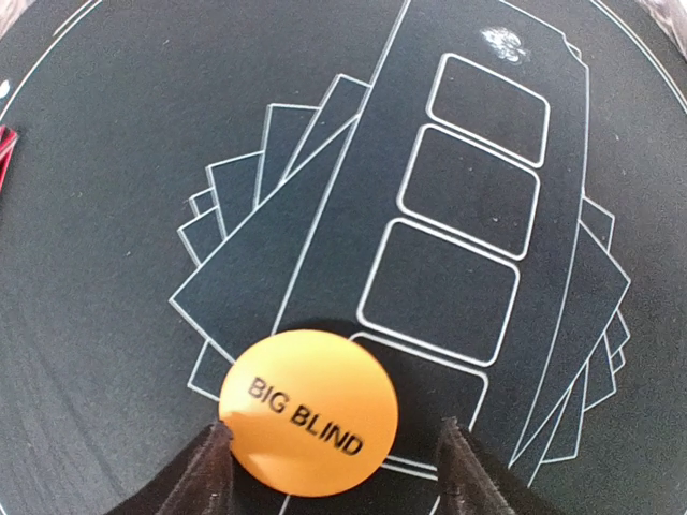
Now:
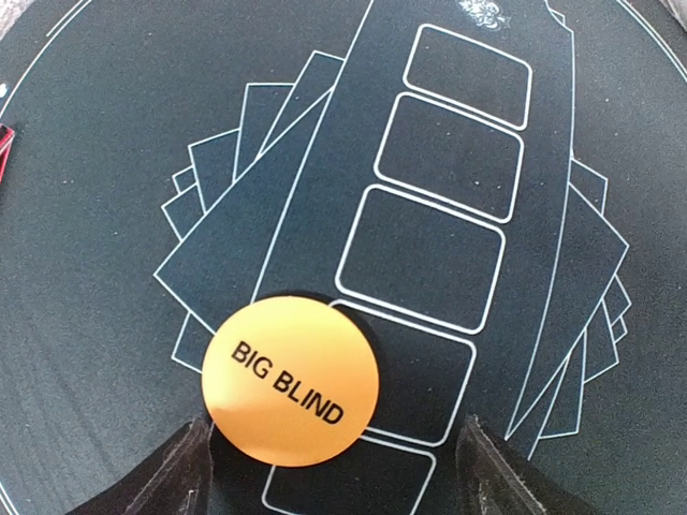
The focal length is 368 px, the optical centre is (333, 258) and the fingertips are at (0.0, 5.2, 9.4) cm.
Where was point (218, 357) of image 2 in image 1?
[236, 387]
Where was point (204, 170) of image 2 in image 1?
[225, 193]
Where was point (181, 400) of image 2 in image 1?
[197, 427]
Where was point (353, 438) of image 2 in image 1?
[373, 468]
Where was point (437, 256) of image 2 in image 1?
[456, 291]
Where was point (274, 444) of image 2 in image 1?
[290, 474]
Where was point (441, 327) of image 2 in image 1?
[457, 360]
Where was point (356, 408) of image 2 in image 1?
[376, 439]
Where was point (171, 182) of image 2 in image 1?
[189, 204]
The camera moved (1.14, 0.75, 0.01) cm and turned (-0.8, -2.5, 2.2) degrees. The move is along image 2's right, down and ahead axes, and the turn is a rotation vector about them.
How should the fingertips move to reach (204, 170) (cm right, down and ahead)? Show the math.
Match in image 1: (225, 193)
Lens distortion: too large to triangulate
Depth by eye ≈ 10.8 cm
Right of the camera ≈ -4.0 cm
Down from the camera ≈ -2.7 cm
From the fingertips = (right, down, depth) - fingertips = (-4.0, -2.7, 10.8) - (0.0, 5.2, 9.4) = (-4.0, -7.9, 1.4) cm
Between the fingers? no
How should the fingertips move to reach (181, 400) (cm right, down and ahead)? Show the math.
Match in image 1: (197, 427)
Lens distortion: noticeable, but triangulation still works here
Corrected for the turn = (197, 427) rotated by (0.8, 2.5, -2.2) degrees = (222, 423)
Parallax in x = 222 - 181 = 41 px
Pixels from centre = 222 - 333 = -111 px
Depth = (focal length · move right - pixels from centre · move ahead) / parallax = (368 · 1.14 - (-111) · 0.01) / 41 = (419.52 - (-1.11)) / 41 = 420.63 / 41 = 10.3 cm
Right of the camera ≈ -4.8 cm
Down from the camera ≈ 4.5 cm
From the fingertips = (right, down, depth) - fingertips = (-4.8, 4.5, 10.3) - (0.0, 5.2, 9.4) = (-4.8, -0.7, 0.9) cm
Between the fingers? maybe
